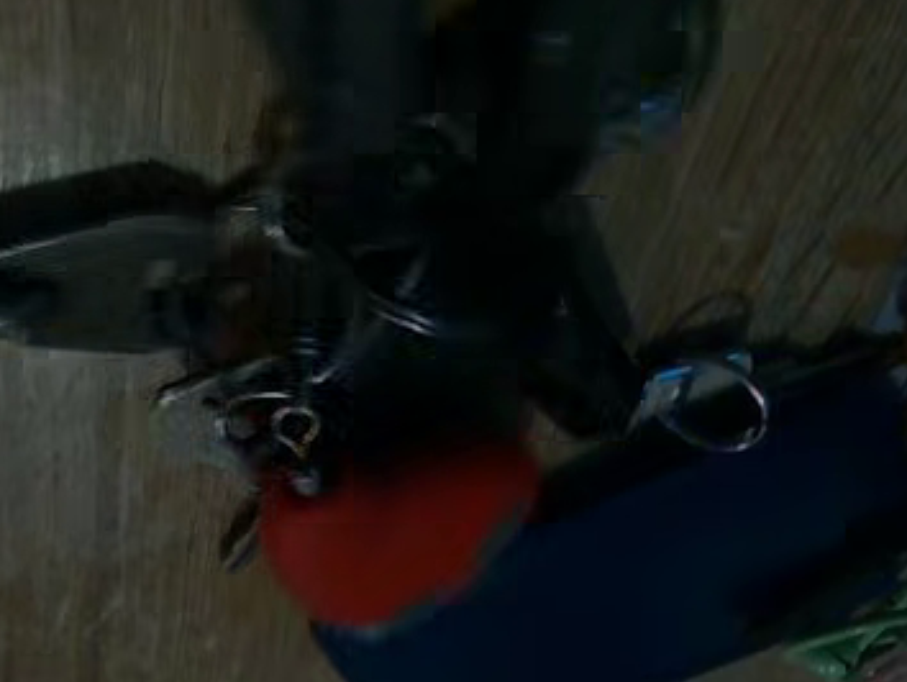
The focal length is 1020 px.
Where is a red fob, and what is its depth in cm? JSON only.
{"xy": [395, 521], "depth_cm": 13.5}
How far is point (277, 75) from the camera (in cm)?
11.3
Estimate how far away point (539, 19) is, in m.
0.08
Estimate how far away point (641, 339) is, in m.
0.15
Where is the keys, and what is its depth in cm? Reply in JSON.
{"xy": [301, 370], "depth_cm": 12.7}
